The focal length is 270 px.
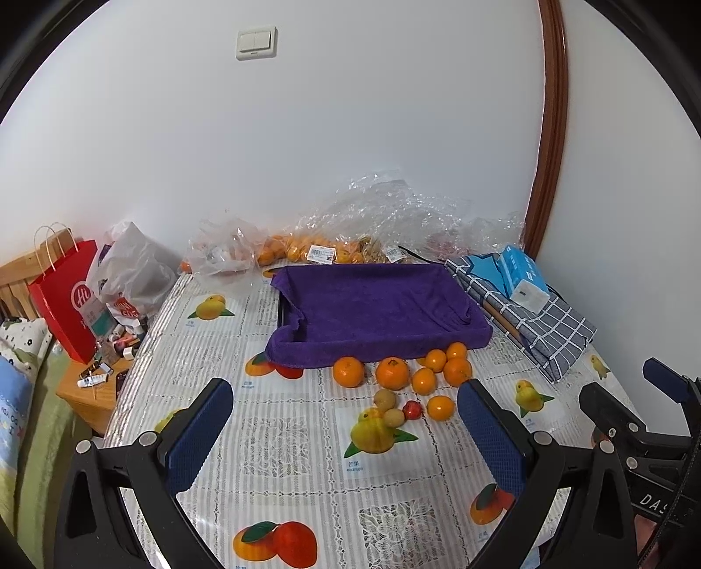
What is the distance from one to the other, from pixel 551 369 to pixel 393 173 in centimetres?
53.6

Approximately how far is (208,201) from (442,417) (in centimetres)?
65.6

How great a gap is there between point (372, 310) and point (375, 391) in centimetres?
16.0

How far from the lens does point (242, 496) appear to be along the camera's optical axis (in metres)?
0.206

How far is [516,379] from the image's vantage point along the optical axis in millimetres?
347

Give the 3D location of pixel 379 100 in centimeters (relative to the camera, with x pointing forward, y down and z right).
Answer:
(47.8, -46.0, 7.6)

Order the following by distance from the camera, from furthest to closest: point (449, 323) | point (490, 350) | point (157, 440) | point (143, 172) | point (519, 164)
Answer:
point (519, 164), point (143, 172), point (449, 323), point (490, 350), point (157, 440)

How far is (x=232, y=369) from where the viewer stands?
34.2 centimetres

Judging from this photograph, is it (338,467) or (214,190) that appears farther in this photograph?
(214,190)

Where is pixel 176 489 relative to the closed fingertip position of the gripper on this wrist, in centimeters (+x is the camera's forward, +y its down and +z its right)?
(-7.7, 2.0, -5.0)

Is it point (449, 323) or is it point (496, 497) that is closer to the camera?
point (496, 497)

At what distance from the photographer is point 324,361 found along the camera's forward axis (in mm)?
353

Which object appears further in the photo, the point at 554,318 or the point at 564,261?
the point at 564,261

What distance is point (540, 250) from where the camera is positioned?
67.1cm

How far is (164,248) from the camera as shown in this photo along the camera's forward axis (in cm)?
60.8

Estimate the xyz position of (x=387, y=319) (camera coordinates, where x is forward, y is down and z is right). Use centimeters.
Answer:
(44.1, 2.6, 6.8)

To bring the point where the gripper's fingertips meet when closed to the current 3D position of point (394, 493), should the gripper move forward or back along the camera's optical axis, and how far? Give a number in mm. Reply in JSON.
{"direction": "forward", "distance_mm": 93}

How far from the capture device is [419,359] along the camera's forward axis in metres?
0.378

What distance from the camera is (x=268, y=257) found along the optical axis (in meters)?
0.558

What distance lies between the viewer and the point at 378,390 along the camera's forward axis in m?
0.334

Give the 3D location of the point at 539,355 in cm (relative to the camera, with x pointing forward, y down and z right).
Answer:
(35.6, 8.6, 32.2)

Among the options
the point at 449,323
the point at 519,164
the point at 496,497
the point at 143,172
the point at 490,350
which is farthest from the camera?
the point at 519,164

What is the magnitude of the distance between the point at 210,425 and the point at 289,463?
0.204 meters

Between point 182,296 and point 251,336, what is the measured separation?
0.196 metres

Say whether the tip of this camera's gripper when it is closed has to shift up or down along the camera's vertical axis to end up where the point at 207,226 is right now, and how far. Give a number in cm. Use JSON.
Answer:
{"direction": "up", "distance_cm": 16.8}

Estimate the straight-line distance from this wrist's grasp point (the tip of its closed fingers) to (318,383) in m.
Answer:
0.222

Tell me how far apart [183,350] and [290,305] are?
19.1 cm
